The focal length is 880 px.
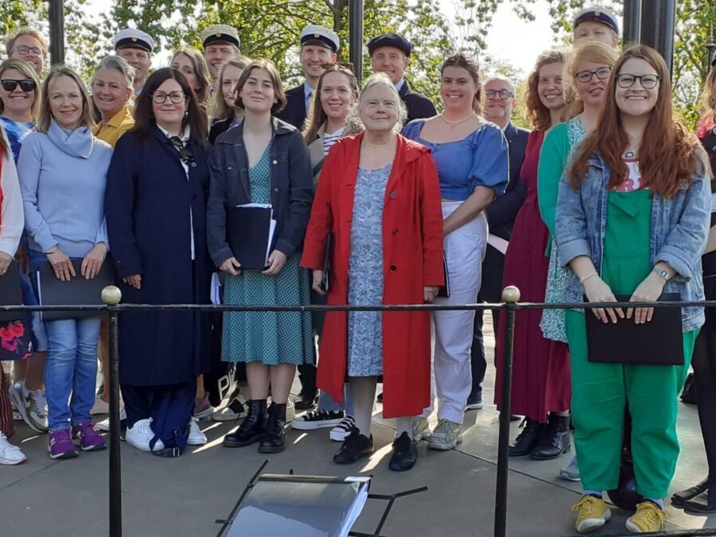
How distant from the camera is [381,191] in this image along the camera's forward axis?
4411 mm

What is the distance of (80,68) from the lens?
2615 cm

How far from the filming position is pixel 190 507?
384 cm

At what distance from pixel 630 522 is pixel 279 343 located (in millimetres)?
2061

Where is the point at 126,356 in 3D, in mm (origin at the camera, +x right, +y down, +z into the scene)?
(-1256, 474, 4722)

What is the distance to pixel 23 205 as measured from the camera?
4549 mm

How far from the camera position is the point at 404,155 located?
4.42 metres

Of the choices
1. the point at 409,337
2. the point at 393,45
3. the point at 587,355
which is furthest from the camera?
the point at 393,45

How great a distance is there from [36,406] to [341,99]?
99.0 inches

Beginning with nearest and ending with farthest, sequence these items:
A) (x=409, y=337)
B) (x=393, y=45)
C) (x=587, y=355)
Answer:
1. (x=587, y=355)
2. (x=409, y=337)
3. (x=393, y=45)

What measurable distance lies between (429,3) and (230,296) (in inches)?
669

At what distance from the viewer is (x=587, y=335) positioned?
11.5 ft

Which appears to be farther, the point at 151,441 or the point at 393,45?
the point at 393,45

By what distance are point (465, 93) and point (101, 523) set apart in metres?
2.80

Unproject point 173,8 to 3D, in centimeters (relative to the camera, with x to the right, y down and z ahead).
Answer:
(-374, -529, 1775)

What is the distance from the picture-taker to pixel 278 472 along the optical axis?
170 inches

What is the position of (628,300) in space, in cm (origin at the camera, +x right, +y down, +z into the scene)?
(106, 12, 346)

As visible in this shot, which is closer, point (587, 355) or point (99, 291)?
point (587, 355)

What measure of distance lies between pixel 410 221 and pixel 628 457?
4.93 feet

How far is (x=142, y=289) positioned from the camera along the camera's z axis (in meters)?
4.73

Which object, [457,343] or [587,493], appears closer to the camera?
[587,493]

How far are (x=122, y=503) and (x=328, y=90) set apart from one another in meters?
2.45

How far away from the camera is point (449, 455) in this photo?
460 centimetres
